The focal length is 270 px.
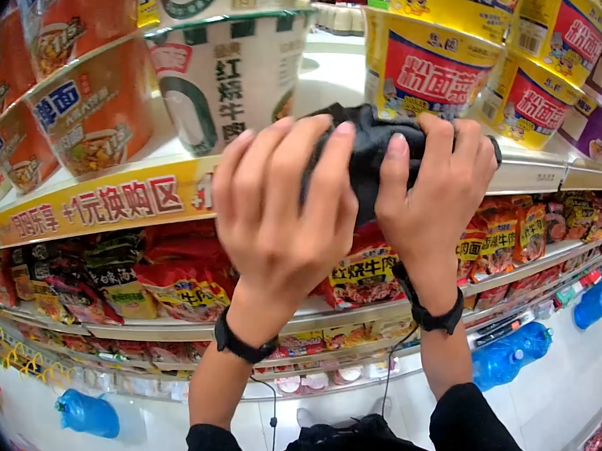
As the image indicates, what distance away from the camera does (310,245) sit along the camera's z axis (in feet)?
0.505

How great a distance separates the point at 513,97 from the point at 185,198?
1.163ft

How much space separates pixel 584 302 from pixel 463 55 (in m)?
2.053

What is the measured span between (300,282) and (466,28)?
0.237m

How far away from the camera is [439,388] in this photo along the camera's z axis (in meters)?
0.282

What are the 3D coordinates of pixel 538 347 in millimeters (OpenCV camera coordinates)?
(1094, 606, 782)

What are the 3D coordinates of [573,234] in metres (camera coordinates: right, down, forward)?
(0.792, 0.031, 0.468)

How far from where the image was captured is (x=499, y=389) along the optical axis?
0.794m

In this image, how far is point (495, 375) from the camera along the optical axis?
80.9 cm

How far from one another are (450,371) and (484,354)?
1.052 meters

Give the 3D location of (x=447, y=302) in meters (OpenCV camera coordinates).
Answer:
(0.145, 0.080, 0.231)

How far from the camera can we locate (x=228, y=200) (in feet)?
0.501

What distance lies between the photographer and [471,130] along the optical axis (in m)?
0.166

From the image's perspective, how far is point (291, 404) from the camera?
59.22 inches

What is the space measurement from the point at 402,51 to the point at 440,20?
45 millimetres

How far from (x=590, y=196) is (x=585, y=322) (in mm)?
1321

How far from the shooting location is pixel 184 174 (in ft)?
0.629

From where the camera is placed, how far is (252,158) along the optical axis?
5.59 inches
